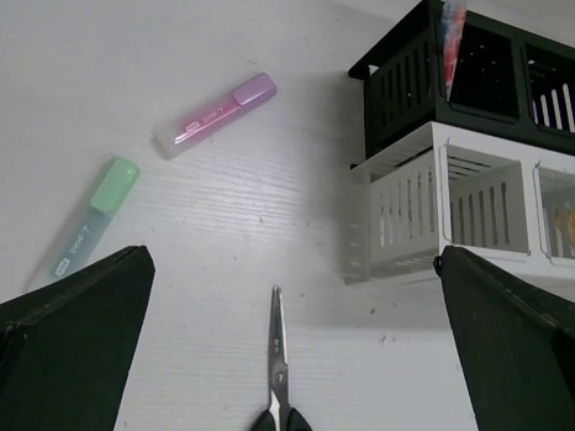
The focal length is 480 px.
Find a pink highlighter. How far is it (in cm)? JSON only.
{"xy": [180, 133], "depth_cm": 38.7}
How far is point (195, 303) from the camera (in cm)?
37.3
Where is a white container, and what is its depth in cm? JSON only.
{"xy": [523, 205], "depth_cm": 36.7}
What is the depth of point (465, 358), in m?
0.129
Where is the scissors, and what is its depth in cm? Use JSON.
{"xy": [279, 424], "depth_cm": 37.3}
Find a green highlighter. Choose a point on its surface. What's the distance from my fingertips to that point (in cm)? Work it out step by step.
Where the fingertips would meet: pixel (295, 256), depth: about 14.9 cm
Green highlighter: pixel (68, 257), depth: about 33.1 cm
Forward = object depth - fingertip depth = 33.1 - 14.9 = 18.2 cm
Right of the fingertips: about -16.4 cm
Down from the fingertips: about 2.1 cm
Straight-line distance = sqrt(forward^2 + right^2 + down^2) = sqrt(18.2^2 + (-16.4)^2 + 2.1^2) = 24.6 cm
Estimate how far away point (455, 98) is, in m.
0.464
